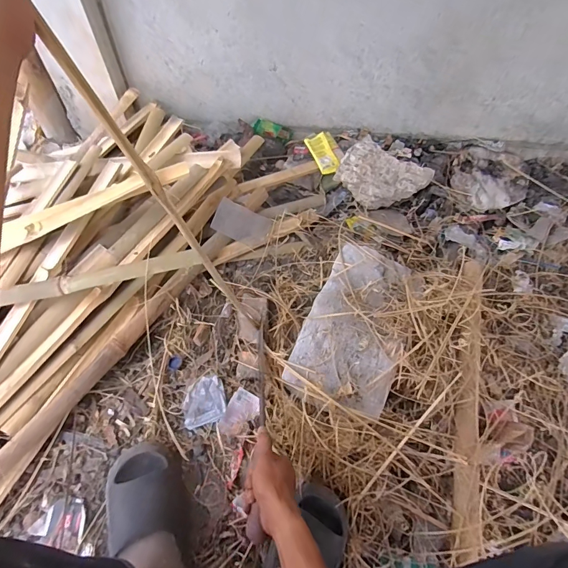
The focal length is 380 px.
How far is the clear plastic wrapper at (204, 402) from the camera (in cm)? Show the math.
Edges: (204, 376), (204, 426)
Real span ≈ 9.8 cm
Apparent span = 426 - 376 = 50 px
Depth = focal length * real span / apparent span = 380 * 9.8 / 50 = 74.5 cm
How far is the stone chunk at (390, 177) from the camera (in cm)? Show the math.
Edges: (348, 148), (423, 189)
Real span ≈ 23.0 cm
Apparent span = sqrt((423 - 348)^2 + (189 - 148)^2) = 85 px
Depth = focal length * real span / apparent span = 380 * 23.0 / 85 = 102.8 cm
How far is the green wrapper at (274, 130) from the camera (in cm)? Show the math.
Edges: (253, 123), (291, 138)
Real span ≈ 12.3 cm
Apparent span = sqrt((291 - 253)^2 + (138 - 123)^2) = 41 px
Depth = focal length * real span / apparent span = 380 * 12.3 / 41 = 114.0 cm
